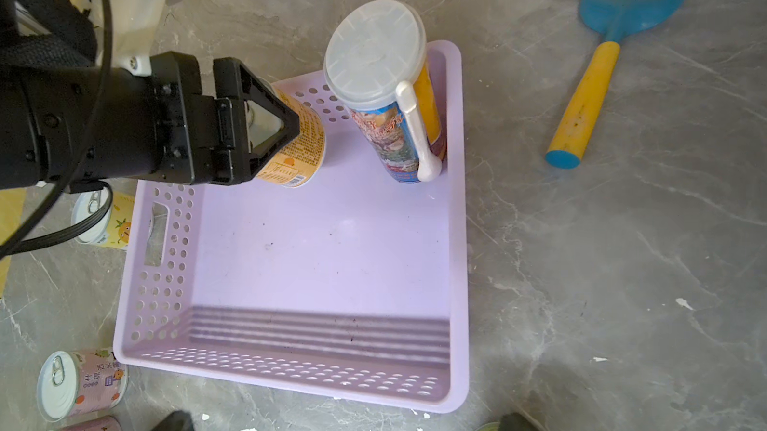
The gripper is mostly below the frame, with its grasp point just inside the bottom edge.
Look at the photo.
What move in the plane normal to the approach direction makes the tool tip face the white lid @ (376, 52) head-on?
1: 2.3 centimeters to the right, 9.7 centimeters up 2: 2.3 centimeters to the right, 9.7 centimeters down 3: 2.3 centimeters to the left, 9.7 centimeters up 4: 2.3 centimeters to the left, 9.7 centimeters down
1
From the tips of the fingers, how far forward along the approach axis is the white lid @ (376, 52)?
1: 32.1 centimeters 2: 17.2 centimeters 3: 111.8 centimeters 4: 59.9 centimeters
2
